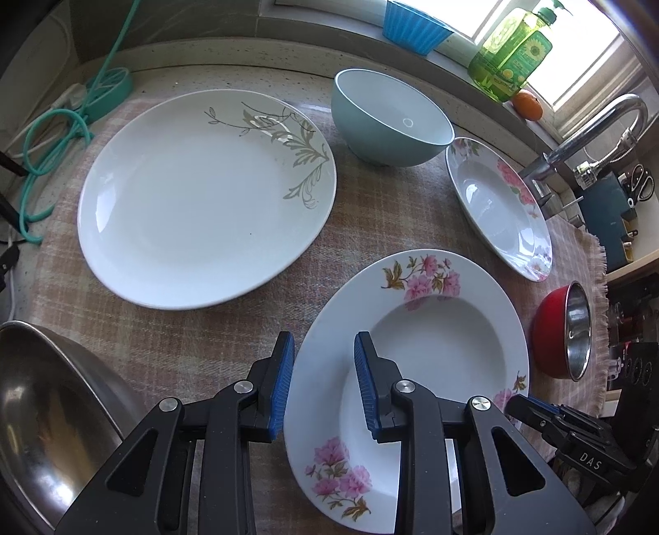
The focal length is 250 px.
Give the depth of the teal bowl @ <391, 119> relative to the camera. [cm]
The camera is 20.2 cm from the teal bowl @ <391, 119>.
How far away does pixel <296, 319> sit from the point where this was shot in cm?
15.2 cm, roughly.
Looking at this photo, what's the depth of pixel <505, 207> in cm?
Depth: 25.3 cm.
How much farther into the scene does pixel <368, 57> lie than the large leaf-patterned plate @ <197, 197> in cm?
Approximately 10.9 cm.
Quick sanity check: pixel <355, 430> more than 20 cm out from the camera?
No.
